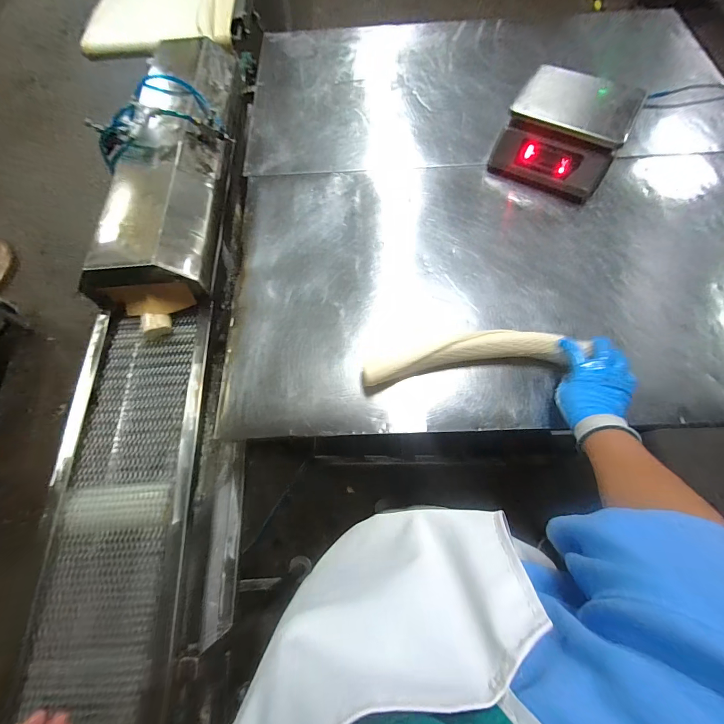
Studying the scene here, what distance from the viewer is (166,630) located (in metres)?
0.442

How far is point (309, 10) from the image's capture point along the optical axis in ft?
6.251

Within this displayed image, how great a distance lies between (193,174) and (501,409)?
719mm

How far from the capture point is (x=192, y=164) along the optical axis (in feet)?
2.165

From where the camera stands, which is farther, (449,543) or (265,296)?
(265,296)

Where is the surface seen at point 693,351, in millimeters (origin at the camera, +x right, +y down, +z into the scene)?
(553, -18, 567)

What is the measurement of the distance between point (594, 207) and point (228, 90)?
2.719ft

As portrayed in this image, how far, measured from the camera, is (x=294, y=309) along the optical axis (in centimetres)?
64.1

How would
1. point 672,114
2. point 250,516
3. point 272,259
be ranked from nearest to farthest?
point 272,259 → point 672,114 → point 250,516

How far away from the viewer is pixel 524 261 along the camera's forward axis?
665 mm

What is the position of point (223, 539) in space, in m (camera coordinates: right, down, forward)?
(-0.253, 0.325, 0.619)

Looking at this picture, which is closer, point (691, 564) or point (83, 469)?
point (691, 564)

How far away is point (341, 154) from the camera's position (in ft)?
2.598

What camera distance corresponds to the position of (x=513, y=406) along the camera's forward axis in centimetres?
56.0

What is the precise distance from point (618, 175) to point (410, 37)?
696 millimetres

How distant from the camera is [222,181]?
0.730 m

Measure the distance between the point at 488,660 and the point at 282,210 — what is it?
30.02 inches

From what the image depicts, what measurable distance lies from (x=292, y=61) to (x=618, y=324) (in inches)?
40.95

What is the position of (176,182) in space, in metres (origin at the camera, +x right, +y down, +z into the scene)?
(-0.342, -0.331, 0.626)

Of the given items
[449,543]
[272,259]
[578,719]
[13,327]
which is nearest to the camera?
[578,719]

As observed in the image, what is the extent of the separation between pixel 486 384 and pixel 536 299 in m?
0.197

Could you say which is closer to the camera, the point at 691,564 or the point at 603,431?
the point at 691,564

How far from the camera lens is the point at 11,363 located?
151.6cm
